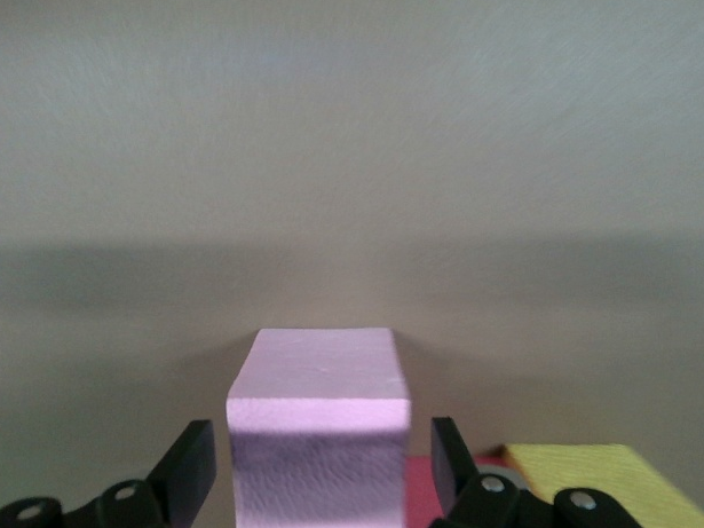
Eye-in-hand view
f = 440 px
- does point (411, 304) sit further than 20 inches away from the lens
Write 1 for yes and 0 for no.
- 0
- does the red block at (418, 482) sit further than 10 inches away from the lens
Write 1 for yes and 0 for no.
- 0
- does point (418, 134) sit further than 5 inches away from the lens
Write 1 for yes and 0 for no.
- 1
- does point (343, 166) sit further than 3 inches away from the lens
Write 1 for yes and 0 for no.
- 1
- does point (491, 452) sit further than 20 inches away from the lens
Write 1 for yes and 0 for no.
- 0
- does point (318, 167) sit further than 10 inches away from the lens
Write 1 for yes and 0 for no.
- 0
